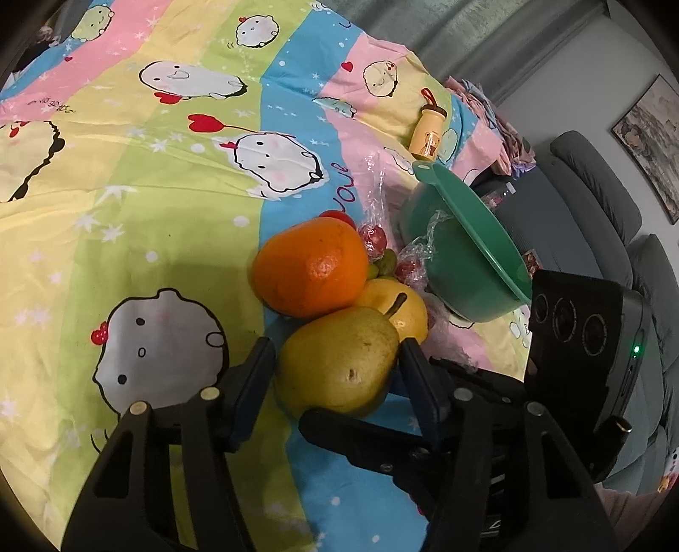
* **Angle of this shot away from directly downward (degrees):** 48
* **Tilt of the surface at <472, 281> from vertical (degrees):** 11
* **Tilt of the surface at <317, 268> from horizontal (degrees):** 34
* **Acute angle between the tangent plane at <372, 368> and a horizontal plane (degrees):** 19
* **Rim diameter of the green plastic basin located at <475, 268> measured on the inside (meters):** 0.199
